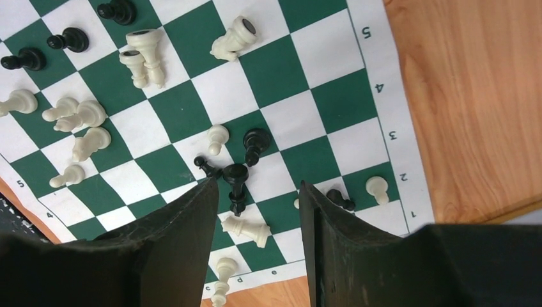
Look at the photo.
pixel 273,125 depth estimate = 199 mm
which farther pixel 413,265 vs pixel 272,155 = pixel 272,155
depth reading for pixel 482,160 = 200 mm
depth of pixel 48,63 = 193 mm
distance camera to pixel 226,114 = 198 mm
